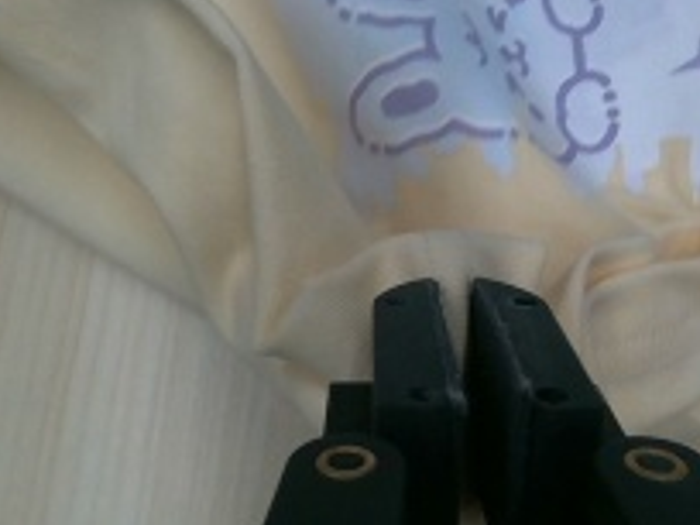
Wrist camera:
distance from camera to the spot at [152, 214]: 20 centimetres
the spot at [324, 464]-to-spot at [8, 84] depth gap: 13 centimetres
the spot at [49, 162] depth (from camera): 20 centimetres
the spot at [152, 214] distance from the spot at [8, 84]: 5 centimetres
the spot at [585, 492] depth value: 7 centimetres
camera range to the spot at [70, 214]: 20 centimetres
